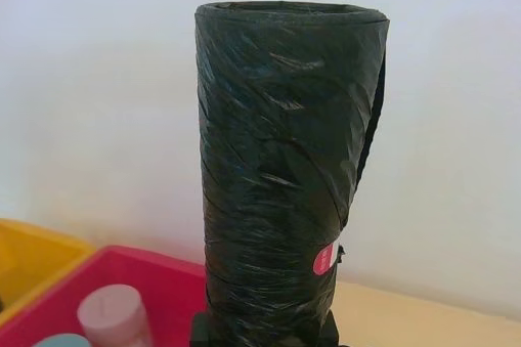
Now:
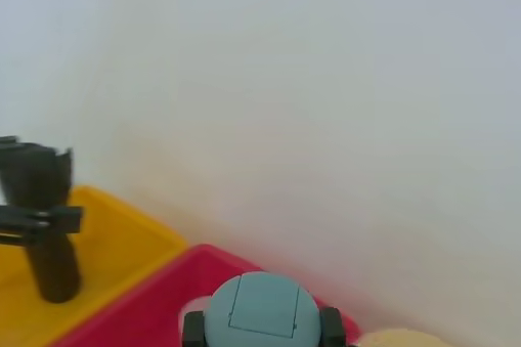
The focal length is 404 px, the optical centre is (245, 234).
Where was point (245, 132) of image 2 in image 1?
[121, 158]
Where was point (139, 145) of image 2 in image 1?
[38, 190]
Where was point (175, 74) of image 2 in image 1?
[53, 118]
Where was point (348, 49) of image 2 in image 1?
[177, 71]
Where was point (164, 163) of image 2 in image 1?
[62, 201]
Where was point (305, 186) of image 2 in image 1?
[179, 194]
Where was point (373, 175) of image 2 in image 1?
hidden
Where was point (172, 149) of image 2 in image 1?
[66, 187]
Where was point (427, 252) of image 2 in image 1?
hidden
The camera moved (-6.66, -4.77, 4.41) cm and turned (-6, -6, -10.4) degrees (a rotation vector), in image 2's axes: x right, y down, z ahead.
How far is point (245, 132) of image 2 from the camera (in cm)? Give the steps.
Match in image 1: (121, 158)
Lens distortion: small
Corrected for the turn = (121, 158) rotated by (6, 6, 10.4) degrees = (183, 98)
Shift in x = 183 − 245 = -62 px
Pixels from centre = 183 − 245 = -62 px
Depth = (focal length × move right − pixels from centre × move ahead) ÷ shift = (404 × (-6.66) − (-62) × 4.41) ÷ (-62) = (-2690.64 − (-273.42)) ÷ (-62) = -2417.22 ÷ (-62) = 39.0 cm
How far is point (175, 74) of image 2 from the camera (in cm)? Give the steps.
Match in image 1: (53, 118)
Lens distortion: small
Corrected for the turn = (53, 118) rotated by (6, 6, 10.4) degrees = (123, 47)
Shift in x = 123 − 175 = -52 px
Pixels from centre = 123 − 245 = -122 px
Depth = (focal length × move right − pixels from centre × move ahead) ÷ shift = (404 × (-6.66) − (-122) × 4.41) ÷ (-52) = (-2690.64 − (-538.02)) ÷ (-52) = -2152.62 ÷ (-52) = 41.4 cm
